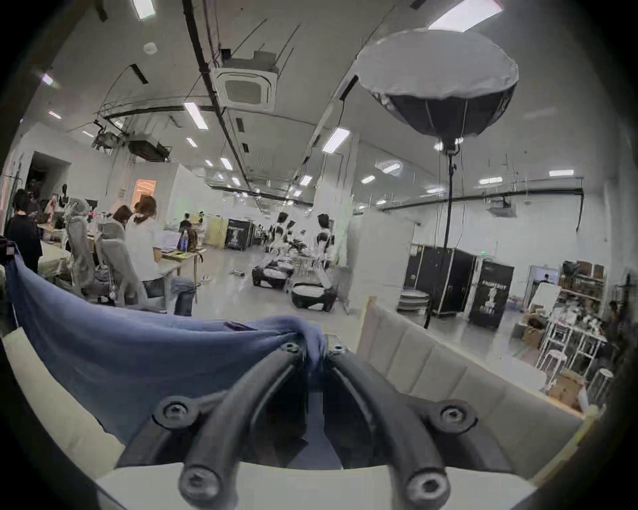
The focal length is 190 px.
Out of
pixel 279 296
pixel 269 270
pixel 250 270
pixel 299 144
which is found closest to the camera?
pixel 279 296

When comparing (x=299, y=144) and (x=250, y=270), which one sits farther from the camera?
(x=299, y=144)

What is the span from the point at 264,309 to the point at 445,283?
3.342m

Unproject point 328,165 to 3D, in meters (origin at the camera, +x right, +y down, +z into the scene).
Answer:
(0.314, -2.900, 5.667)

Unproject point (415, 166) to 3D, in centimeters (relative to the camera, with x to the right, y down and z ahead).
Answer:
(394.2, -361.8, 654.9)

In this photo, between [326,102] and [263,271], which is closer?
[263,271]

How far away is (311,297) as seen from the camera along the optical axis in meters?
2.781

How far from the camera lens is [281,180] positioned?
7677mm

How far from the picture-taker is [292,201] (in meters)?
7.464

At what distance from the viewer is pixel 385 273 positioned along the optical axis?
10.075 ft

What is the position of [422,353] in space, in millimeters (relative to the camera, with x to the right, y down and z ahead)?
(381, 361, 567)

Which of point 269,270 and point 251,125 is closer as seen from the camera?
point 269,270

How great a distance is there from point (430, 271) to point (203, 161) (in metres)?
8.567

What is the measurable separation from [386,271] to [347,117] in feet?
14.992

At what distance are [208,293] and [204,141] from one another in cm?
598.3

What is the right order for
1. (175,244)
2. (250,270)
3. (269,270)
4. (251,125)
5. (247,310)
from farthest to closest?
1. (251,125)
2. (250,270)
3. (269,270)
4. (247,310)
5. (175,244)

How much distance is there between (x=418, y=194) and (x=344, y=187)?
12.271ft

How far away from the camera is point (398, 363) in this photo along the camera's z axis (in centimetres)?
66.2

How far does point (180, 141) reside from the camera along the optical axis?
4833mm

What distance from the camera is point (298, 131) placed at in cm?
548.3

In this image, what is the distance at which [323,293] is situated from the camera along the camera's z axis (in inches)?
112.57

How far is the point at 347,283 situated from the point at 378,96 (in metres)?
2.868

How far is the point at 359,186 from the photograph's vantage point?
6.725 metres
